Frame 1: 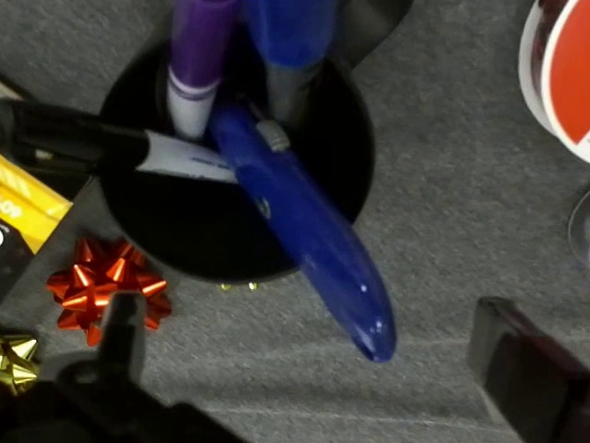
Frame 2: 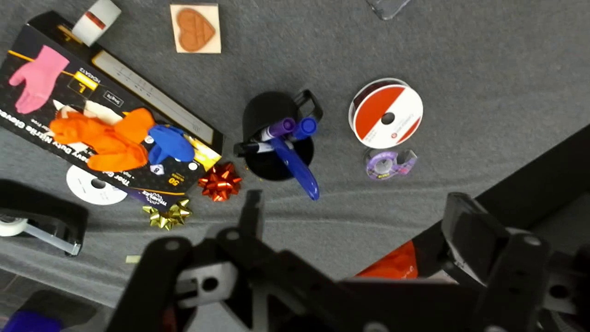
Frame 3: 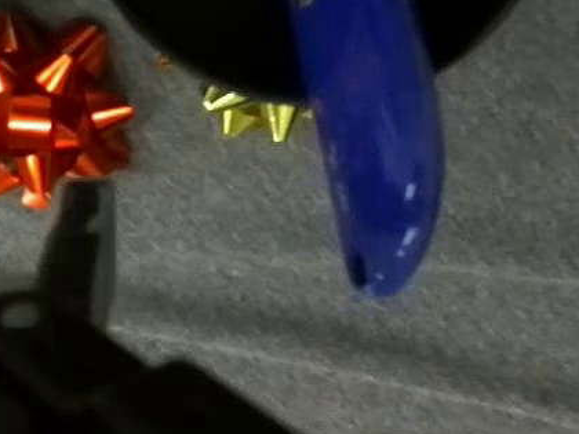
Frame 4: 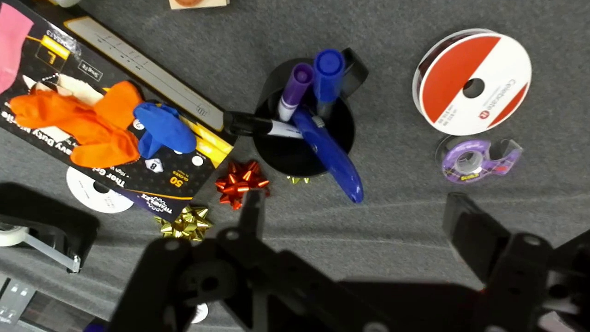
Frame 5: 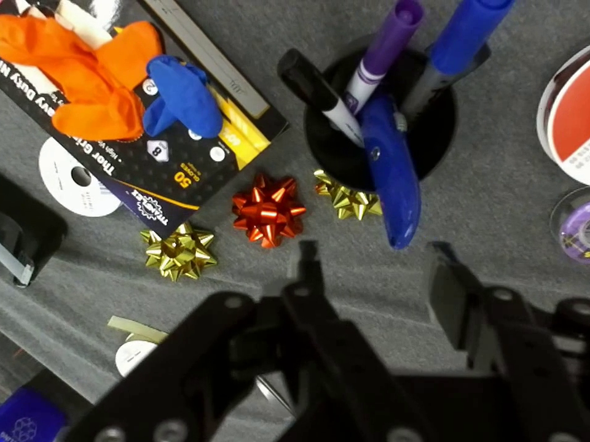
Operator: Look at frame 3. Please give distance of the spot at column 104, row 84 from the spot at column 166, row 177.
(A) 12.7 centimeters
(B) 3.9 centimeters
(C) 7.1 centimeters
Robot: (B) 3.9 centimeters
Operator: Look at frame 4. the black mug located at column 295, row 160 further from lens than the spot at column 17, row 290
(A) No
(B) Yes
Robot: (A) No
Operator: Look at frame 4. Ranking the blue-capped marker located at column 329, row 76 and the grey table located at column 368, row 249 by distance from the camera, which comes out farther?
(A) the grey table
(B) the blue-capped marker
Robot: (A) the grey table
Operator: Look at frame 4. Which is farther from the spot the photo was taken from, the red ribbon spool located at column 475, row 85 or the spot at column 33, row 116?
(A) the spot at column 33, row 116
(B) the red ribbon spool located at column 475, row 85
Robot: (B) the red ribbon spool located at column 475, row 85
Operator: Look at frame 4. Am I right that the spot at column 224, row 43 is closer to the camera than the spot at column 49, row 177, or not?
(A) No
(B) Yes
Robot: (B) Yes
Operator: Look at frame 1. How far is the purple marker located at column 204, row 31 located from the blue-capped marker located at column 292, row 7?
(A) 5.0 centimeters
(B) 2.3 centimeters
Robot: (B) 2.3 centimeters
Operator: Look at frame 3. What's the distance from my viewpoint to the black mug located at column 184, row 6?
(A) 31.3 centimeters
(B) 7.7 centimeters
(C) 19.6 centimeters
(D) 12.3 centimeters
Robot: (C) 19.6 centimeters
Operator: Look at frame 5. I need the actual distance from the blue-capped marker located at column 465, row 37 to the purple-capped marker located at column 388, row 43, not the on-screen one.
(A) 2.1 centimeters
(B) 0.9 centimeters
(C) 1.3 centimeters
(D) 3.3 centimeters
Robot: (D) 3.3 centimeters
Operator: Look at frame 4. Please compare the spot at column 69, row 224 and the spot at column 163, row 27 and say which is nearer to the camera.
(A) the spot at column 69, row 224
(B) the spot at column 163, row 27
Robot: (B) the spot at column 163, row 27
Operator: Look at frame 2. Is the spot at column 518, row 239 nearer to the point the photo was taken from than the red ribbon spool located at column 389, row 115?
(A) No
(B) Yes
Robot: (B) Yes
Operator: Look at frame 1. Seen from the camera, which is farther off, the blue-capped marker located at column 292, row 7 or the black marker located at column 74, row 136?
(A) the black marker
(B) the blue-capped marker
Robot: (A) the black marker
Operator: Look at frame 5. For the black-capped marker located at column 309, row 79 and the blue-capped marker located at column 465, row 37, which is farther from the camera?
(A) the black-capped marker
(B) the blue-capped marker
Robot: (A) the black-capped marker
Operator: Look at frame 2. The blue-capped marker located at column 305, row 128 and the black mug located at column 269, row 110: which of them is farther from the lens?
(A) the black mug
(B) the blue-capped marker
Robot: (A) the black mug
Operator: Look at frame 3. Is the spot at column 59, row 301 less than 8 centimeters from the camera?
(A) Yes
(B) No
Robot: (B) No
